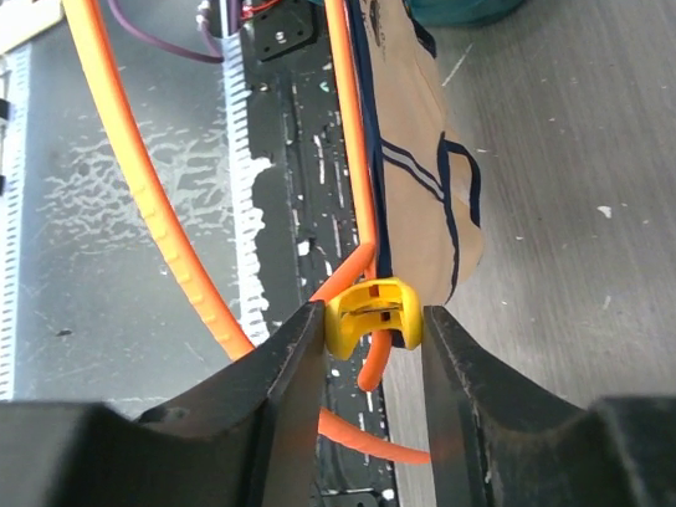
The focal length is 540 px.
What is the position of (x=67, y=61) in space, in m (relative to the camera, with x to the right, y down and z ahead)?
(-0.355, -0.254, 0.737)

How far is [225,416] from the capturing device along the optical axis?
74 millimetres

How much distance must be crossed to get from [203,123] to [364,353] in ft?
1.014

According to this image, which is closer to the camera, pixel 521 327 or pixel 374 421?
pixel 521 327

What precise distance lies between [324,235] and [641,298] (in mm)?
257

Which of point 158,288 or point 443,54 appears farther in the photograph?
point 158,288

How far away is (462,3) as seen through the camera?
37.9 centimetres

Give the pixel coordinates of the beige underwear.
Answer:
[415,158]

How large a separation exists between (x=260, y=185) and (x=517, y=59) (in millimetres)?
258

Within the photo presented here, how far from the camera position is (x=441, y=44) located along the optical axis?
459 millimetres

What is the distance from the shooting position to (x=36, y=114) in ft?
2.448

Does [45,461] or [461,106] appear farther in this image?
[461,106]

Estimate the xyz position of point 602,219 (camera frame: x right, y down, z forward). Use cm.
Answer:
(18.7, -2.4, 36.5)

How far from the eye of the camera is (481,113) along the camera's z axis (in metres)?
0.428

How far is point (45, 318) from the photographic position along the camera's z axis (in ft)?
2.117

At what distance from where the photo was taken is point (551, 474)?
0.039 meters

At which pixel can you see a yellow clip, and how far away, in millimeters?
[372,313], 144 millimeters

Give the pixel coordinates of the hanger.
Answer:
(129, 158)

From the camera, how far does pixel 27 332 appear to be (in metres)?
0.658

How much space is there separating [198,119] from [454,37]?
0.285 m
